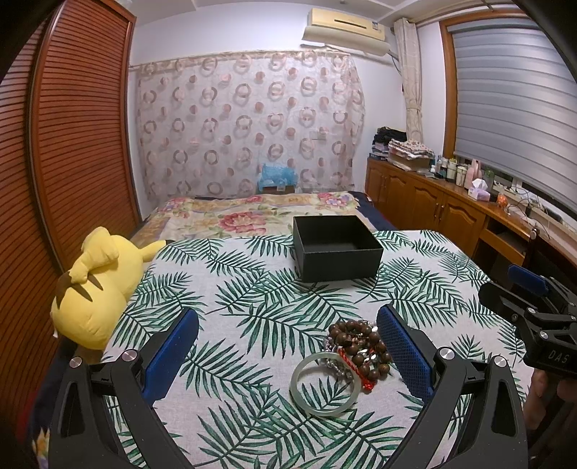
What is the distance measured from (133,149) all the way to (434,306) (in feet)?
8.330

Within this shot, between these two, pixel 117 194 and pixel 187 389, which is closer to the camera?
pixel 187 389

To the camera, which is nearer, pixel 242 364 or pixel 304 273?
pixel 242 364

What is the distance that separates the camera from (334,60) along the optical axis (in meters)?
1.607

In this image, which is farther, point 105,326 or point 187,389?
point 105,326

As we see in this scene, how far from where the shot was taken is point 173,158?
186.8cm

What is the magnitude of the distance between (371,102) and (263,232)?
1.931m

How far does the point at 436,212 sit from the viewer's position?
132.7cm

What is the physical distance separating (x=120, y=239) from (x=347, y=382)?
734mm

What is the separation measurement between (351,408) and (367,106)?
8.198ft

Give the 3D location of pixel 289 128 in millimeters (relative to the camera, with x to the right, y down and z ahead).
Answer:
(6, -1146, 1956)

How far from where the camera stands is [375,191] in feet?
7.080

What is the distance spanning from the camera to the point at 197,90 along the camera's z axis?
1.587 m

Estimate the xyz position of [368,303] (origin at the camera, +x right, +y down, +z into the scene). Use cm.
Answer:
(11.7, 8.5, 30.3)

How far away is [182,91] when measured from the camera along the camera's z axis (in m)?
1.552

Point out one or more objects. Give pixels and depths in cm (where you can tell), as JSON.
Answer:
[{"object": "air conditioner", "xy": [346, 26]}, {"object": "circle-patterned curtain", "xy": [249, 122], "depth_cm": 186.2}, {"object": "slatted wooden wardrobe", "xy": [72, 144]}, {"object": "leaf-print cloth", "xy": [252, 307], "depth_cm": 29.8}]

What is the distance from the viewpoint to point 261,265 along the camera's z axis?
381 millimetres

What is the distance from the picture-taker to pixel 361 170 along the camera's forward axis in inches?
89.10
